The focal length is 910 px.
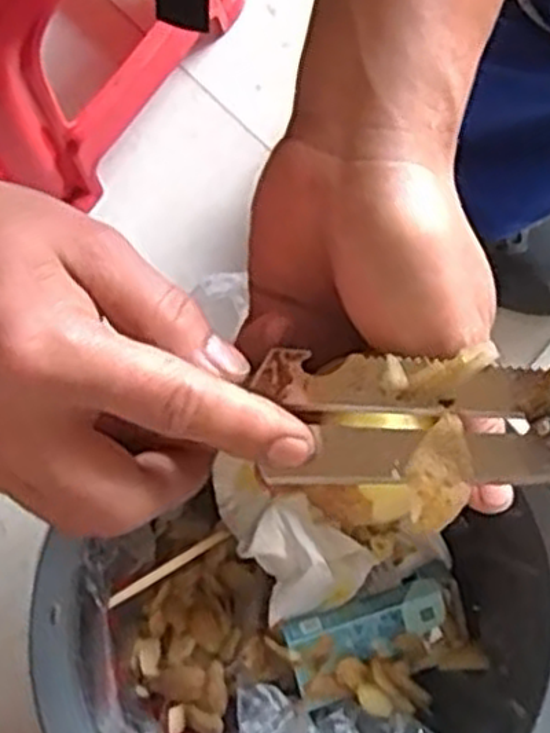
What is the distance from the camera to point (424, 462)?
27.0cm

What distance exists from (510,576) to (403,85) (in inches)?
12.90

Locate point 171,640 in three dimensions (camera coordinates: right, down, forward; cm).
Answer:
(-6.0, 16.0, 57.0)

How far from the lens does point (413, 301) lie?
0.883 ft

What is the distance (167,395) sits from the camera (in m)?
0.259

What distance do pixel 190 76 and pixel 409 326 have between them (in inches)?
23.18

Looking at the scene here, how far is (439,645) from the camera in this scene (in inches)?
21.85

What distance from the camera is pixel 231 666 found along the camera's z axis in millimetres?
554

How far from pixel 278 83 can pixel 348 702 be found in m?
0.521

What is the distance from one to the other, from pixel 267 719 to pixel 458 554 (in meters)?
0.143

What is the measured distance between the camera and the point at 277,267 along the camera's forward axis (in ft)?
1.010

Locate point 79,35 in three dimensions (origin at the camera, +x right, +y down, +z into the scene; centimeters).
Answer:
(-16.8, -28.6, 77.6)

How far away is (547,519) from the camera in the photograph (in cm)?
47.0

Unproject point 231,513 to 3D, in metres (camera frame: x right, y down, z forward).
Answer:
(-0.024, 0.085, 0.559)

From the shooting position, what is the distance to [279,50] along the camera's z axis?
812 millimetres

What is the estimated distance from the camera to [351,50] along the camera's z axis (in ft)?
0.903
